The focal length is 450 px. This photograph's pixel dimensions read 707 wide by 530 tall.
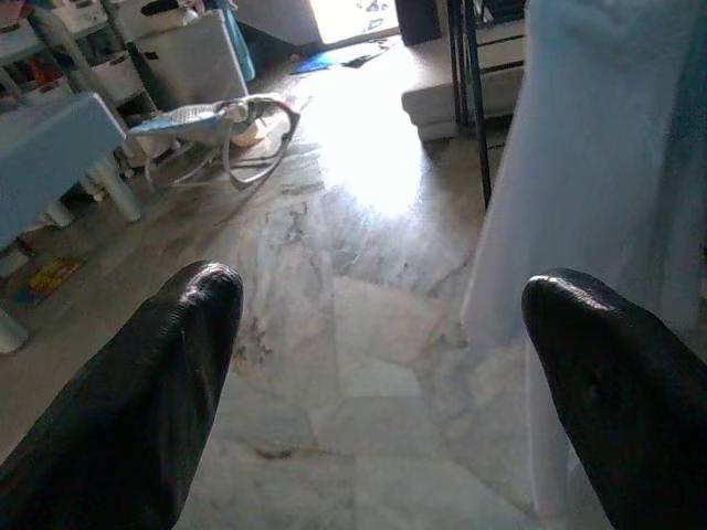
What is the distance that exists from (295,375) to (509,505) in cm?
47.3

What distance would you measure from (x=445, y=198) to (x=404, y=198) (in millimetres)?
124

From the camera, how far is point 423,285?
1056mm

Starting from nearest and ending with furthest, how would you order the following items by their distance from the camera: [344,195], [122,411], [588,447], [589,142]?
[122,411]
[588,447]
[589,142]
[344,195]

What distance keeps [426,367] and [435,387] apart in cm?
4.7

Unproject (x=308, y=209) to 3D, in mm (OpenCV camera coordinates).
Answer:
(-153, -181, 1426)

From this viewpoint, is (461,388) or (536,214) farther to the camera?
(461,388)

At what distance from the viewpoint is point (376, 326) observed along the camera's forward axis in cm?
99.8

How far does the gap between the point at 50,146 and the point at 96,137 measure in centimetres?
4.5

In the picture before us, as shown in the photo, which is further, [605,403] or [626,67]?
[626,67]

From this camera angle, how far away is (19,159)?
27.6 cm

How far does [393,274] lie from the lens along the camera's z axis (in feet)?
3.645

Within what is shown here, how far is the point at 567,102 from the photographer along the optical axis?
288 mm

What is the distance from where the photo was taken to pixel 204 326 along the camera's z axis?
78mm

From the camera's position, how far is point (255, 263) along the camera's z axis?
4.216 ft

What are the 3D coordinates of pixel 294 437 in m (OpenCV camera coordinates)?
(-0.119, 0.328, 0.854)

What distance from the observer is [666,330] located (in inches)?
2.65

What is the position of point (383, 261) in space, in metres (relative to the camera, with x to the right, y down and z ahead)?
(0.070, -0.013, 1.155)

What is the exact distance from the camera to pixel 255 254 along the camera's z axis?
1.318m

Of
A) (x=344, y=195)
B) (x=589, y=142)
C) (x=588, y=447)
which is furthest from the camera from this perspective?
(x=344, y=195)

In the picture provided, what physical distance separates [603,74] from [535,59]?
6.6 centimetres

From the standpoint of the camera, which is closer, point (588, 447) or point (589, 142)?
point (588, 447)

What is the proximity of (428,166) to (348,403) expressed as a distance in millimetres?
850
